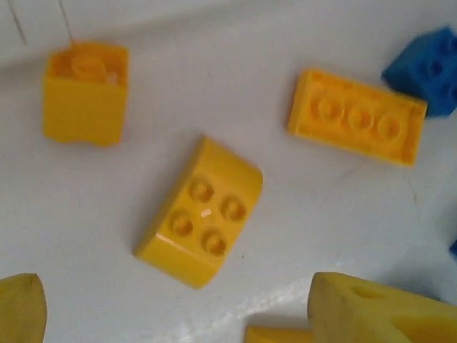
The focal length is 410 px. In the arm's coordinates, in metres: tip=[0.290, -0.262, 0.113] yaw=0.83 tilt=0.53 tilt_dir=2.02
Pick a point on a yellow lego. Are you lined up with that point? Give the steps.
Yellow lego: at (193, 234)
Where the gripper would land: (132, 229)
Error right in the picture: about 0.023 m
Error up in the picture: about 0.000 m
Picture right, in the arm's axes = (cos(yaw), sin(yaw)) = (cos(0.83), sin(0.83)) = (0.675, 0.738)
Picture up, in the arm's axes = (-sin(yaw), cos(yaw)) = (-0.738, 0.675)
Move = error right * picture right + error up * picture up = 0.023 * (0.675, 0.738) + 0.000 * (-0.738, 0.675) = (0.016, 0.017) m
Goal = tip + move = (0.290, -0.262) + (0.016, 0.017) = (0.306, -0.245) m
Distance to move = sqrt(0.016^2 + 0.017^2) = 0.023 m
Lined up (within 0.02 m)? 0.023 >= 0.02, so no
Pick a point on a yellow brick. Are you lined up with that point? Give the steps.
Yellow brick: at (87, 75)
Where the gripper would land: (132, 229)
Error right in the picture: about -0.020 m
Error up in the picture: about 0.065 m
Picture right, in the arm's axes = (cos(yaw), sin(yaw)) = (cos(0.83), sin(0.83)) = (0.675, 0.738)
Picture up, in the arm's axes = (-sin(yaw), cos(yaw)) = (-0.738, 0.675)
Move = error right * picture right + error up * picture up = -0.020 * (0.675, 0.738) + 0.065 * (-0.738, 0.675) = (-0.061, 0.029) m
Goal = tip + move = (0.290, -0.262) + (-0.061, 0.029) = (0.229, -0.233) m
Distance to move = sqrt((-0.061)^2 + 0.029^2) = 0.068 m
Lined up (within 0.02 m)? 0.068 >= 0.02, so no
